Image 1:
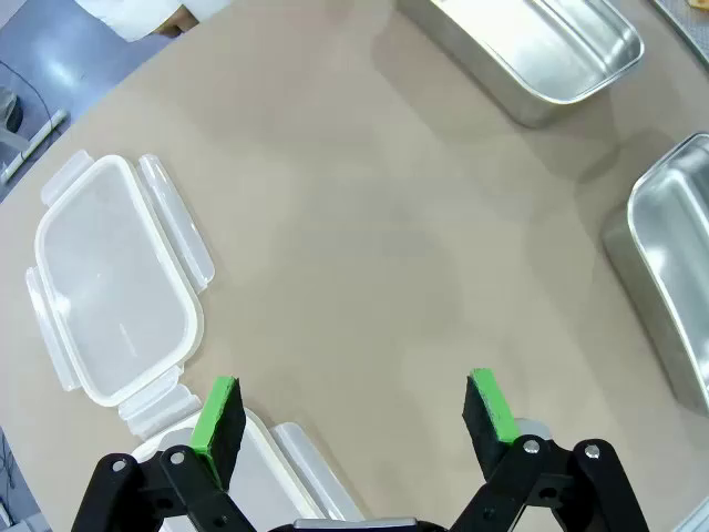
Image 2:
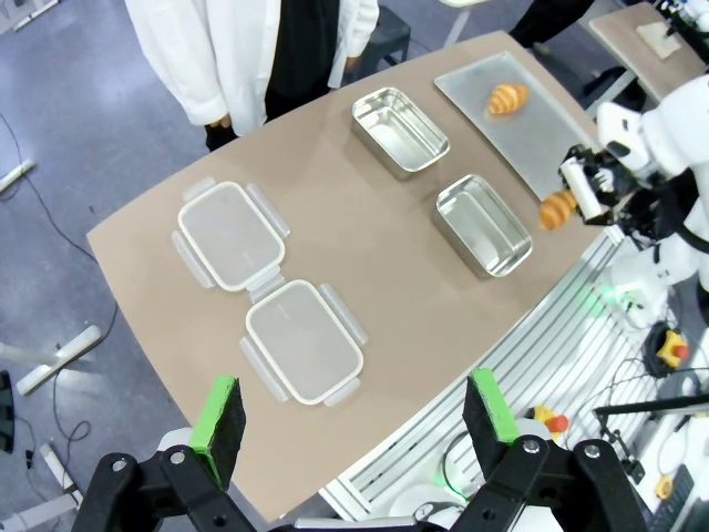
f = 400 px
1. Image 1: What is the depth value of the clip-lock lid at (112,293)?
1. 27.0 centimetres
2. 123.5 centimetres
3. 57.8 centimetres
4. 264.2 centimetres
1
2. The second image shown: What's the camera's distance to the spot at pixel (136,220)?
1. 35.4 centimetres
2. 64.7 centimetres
2
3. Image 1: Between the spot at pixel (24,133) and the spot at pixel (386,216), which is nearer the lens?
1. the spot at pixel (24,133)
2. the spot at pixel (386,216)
2
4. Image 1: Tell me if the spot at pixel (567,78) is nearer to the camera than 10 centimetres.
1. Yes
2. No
2
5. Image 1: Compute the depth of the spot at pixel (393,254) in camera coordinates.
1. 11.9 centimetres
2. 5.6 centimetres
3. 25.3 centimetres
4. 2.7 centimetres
3
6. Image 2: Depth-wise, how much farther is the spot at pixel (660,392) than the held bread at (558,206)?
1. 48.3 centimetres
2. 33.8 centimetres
2
